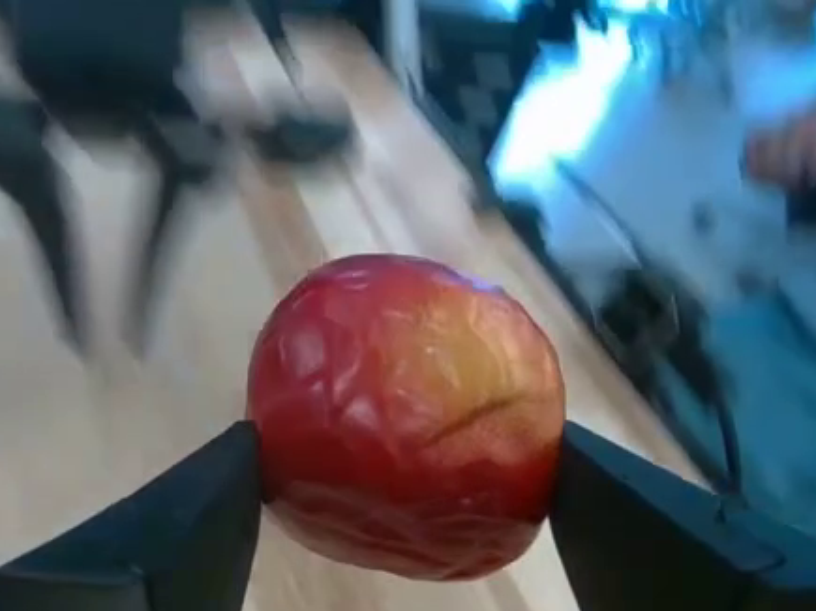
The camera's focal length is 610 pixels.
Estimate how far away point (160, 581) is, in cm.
6.0
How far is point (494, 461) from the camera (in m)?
0.09
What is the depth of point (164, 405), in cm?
25.9
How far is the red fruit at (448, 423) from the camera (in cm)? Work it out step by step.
Physical size: about 5.1 cm
Edge pixels: (248, 388), (558, 443)
Size in the image = sqrt((558 - 248)^2 + (443 - 388)^2) = 315 px
Distance = focal length * physical size / size in the image = 610 * 5.1 / 315 = 9.9 cm
